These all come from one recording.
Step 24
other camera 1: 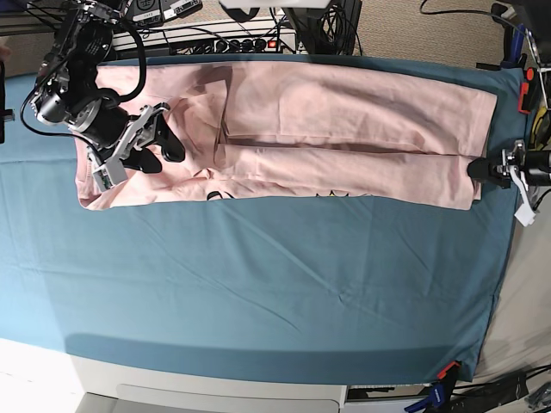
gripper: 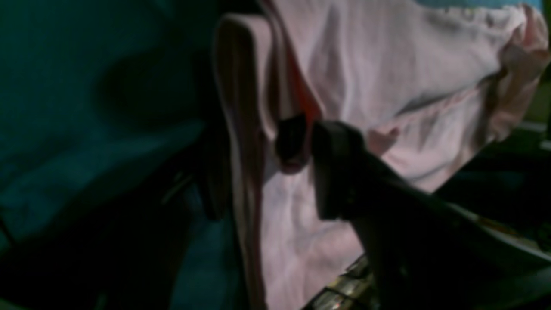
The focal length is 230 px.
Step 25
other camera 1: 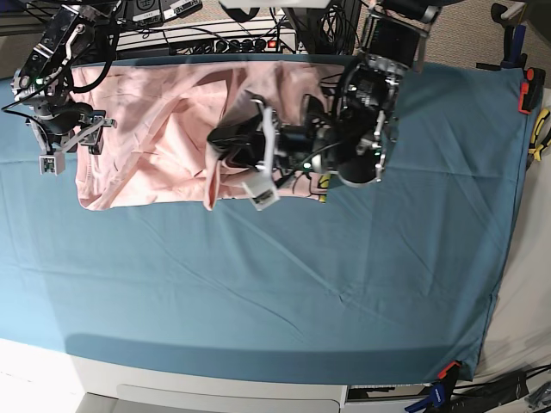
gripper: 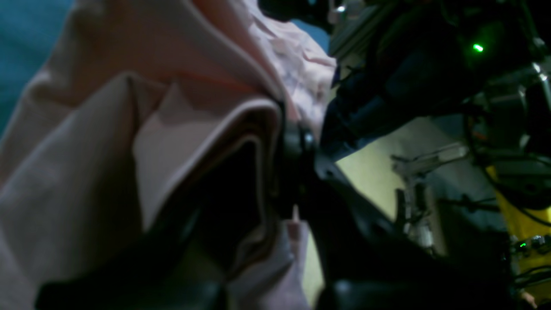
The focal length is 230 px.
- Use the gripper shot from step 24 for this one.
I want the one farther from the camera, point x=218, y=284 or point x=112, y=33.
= point x=218, y=284
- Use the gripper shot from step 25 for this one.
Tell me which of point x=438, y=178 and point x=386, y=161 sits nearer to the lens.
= point x=386, y=161
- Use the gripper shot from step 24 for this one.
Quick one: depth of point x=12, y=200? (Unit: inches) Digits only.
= 2.9
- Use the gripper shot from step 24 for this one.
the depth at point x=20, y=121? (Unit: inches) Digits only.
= 2.8
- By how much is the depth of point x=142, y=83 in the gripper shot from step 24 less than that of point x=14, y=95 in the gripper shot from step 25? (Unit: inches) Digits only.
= 2.1
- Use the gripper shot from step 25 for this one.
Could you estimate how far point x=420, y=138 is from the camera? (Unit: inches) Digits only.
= 98.2
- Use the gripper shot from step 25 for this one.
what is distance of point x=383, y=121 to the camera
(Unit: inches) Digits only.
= 32.9
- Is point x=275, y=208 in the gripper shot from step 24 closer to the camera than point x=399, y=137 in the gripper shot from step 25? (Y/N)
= Y
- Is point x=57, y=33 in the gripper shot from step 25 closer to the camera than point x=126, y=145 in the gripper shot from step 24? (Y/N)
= N
